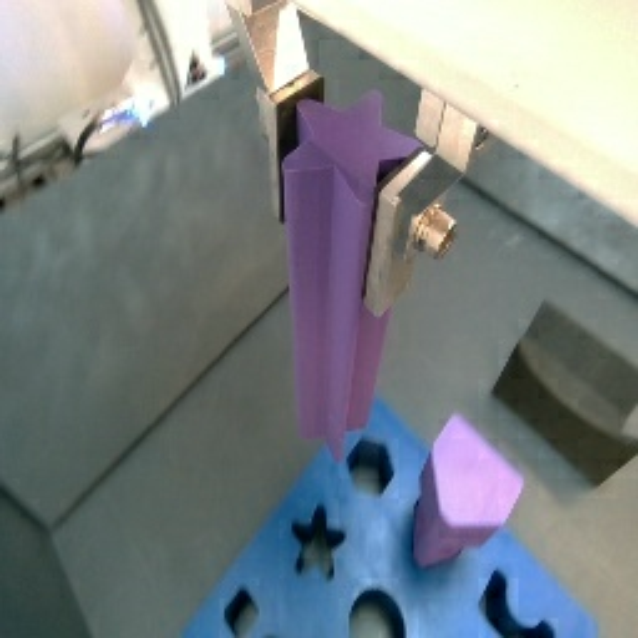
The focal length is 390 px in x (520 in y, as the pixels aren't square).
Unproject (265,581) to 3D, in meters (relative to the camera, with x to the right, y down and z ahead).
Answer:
(-0.037, 0.157, 0.312)

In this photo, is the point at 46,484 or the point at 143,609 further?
the point at 46,484

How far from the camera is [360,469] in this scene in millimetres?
402

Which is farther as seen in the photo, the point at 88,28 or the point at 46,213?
the point at 88,28

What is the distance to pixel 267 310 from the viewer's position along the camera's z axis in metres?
0.503

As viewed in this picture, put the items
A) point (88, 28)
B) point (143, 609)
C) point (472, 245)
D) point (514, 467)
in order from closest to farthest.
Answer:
point (143, 609) < point (514, 467) < point (472, 245) < point (88, 28)

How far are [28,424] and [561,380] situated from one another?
559 mm

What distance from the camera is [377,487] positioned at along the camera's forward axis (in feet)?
1.295

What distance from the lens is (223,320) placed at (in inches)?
18.37

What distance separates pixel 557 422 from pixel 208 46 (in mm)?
579

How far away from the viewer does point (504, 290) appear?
513 mm

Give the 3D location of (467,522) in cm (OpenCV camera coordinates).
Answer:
(9.4, 9.1, 23.3)

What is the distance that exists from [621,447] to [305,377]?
33.3 cm

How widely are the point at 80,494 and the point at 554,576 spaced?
0.460 m

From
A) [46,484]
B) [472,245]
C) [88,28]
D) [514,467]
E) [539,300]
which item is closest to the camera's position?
[46,484]

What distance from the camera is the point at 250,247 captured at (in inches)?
19.02

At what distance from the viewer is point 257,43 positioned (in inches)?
4.57

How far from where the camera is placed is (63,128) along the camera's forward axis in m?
0.687

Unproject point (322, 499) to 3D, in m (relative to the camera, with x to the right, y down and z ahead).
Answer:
(0.010, 0.117, 0.342)

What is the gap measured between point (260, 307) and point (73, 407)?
0.714 feet

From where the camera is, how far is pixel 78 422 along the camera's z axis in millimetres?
387

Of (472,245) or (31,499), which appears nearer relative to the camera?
(31,499)

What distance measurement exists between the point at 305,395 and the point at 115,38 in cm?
87.2
